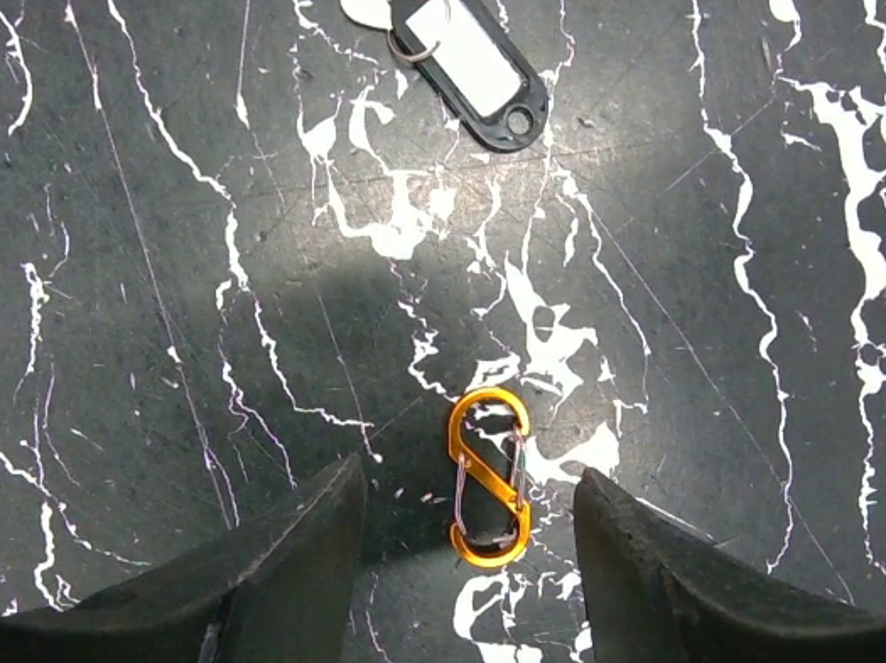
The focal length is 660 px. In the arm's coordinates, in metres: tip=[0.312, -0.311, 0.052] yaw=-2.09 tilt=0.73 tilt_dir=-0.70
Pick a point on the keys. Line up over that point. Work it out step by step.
Keys: at (454, 54)
Spot straight below the gripper: (451, 447)
Offset right in the image ≈ 0.001 m
Offset up in the image ≈ 0.099 m
Image right, in the arm's axes = (cos(yaw), sin(yaw)) = (cos(-2.09), sin(-2.09)) = (-0.496, -0.868)
Image up, in the arm's axes = (-sin(yaw), cos(yaw)) = (0.868, -0.496)
Move = offset right × image right + offset up × image up = 0.001 × (-0.496, -0.868) + 0.099 × (0.868, -0.496) = (0.085, -0.050) m
Target = tip + move = (0.312, -0.311) + (0.085, -0.050) = (0.397, -0.361) m
Length of the move = √(0.085² + (-0.050)²) = 0.099 m
Lined up to begin with (within 0.02 m)? 0.099 ≥ 0.02, so no
